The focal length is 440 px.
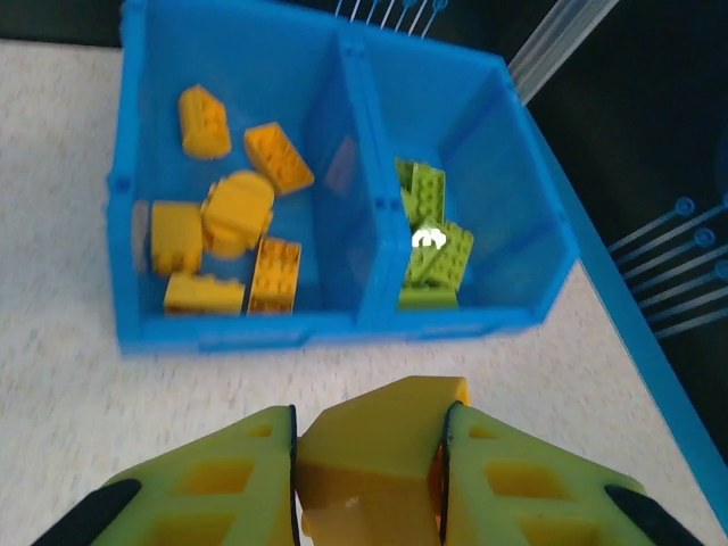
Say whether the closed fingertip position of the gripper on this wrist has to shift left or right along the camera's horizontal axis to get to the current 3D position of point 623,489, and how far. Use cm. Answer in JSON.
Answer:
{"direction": "right", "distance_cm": 3.4}

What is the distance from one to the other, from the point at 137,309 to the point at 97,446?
96 millimetres

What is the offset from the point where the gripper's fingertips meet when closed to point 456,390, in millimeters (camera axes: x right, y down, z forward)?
(20, -7, 10)

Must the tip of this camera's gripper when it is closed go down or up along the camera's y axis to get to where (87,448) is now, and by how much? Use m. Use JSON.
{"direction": "down", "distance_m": 0.070}

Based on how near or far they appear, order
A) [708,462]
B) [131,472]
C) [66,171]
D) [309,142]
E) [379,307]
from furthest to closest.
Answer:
[708,462], [309,142], [66,171], [379,307], [131,472]

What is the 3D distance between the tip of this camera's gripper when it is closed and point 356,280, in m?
0.203

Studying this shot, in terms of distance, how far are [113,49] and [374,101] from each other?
257mm

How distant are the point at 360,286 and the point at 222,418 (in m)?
0.127

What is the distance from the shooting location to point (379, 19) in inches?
18.26

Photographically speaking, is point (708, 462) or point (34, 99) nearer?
point (34, 99)

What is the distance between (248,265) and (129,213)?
129 mm

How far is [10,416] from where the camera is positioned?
9.94 inches

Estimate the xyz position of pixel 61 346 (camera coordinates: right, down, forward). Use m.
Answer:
(-0.191, 0.047, 0.277)

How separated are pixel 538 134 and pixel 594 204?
0.125 m

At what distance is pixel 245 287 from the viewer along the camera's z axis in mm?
331

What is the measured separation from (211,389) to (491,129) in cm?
32.5

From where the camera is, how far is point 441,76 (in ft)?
1.313

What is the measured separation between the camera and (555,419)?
15.30 inches

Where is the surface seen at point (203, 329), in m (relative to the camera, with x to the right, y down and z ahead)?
(-0.095, 0.033, 0.259)

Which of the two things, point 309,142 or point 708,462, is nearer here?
point 309,142

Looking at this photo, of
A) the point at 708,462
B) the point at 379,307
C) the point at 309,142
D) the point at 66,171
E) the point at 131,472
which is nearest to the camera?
the point at 131,472

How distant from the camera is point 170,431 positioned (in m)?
0.278

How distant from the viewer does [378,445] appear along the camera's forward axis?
0.275 feet

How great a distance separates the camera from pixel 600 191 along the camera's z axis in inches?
21.23

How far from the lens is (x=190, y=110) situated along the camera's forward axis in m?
0.353

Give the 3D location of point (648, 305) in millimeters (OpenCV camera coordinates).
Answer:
(326, 38, 502)

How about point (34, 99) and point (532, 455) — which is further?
point (34, 99)
